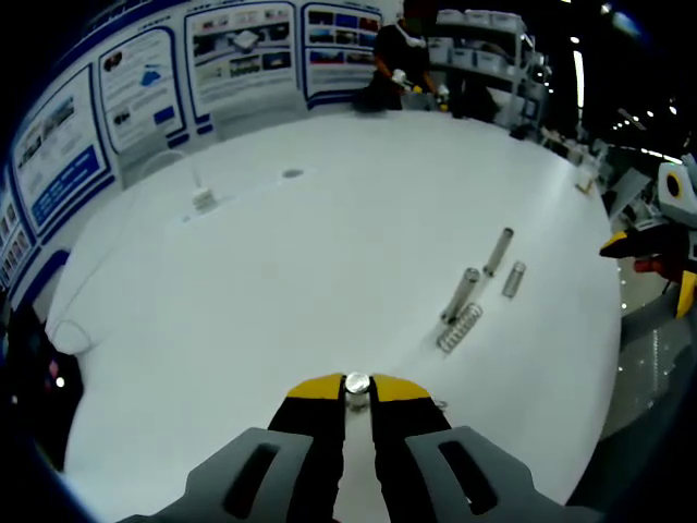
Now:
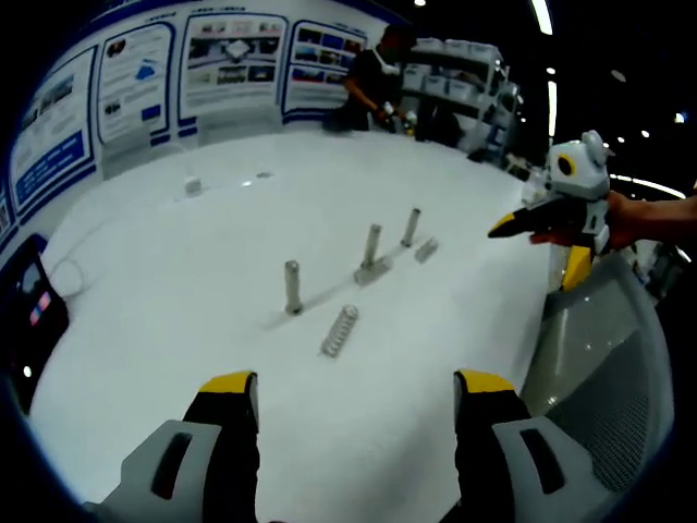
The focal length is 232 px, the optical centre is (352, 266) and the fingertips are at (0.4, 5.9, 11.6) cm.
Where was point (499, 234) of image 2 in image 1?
[608, 254]
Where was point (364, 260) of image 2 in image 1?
[447, 312]
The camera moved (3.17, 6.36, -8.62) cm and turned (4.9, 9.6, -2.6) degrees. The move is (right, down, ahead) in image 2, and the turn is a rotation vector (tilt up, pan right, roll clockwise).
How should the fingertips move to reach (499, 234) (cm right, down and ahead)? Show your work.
Same point in image 1: (608, 254)
Lens distortion: too large to triangulate
Depth ≈ 25.9 cm
Right of the camera ≈ 19.4 cm
Down from the camera ≈ -4.2 cm
Offset = (right, down, depth) − fingertips = (19.4, -4.2, 25.9) − (0.4, 5.9, 11.6) = (19.0, -10.1, 14.3) cm
Is that point where the fingertips would close? no
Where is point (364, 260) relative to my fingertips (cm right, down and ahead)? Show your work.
Same point in image 1: (447, 312)
Lens distortion: small
Without the rotation = (447, 312) rotated by (-4.9, -9.6, 2.6) degrees = (403, 333)
Shift in y = 333 − 260 = 73 px
Pixels from centre = 333 − 266 = 67 px
Depth = (focal length × move down − pixels from centre × move ahead) / shift = (232 × 6.36 − 67 × (-8.62)) / 73 = (1475.52 − (-577.54)) / 73 = 2053.06 / 73 = 28.1 cm
Right of the camera = (x − centre x) × depth / focal length = (364 − 352) × 28.1 / 232 = 1.5 cm
Down from the camera = (y − centre y) × depth / focal length = (260 − 266) × 28.1 / 232 = -0.7 cm
Offset = (right, down, depth) − fingertips = (1.5, -0.7, 28.1) − (0.4, 5.9, 11.6) = (1.1, -6.6, 16.5) cm
Is that point where the fingertips would close? no
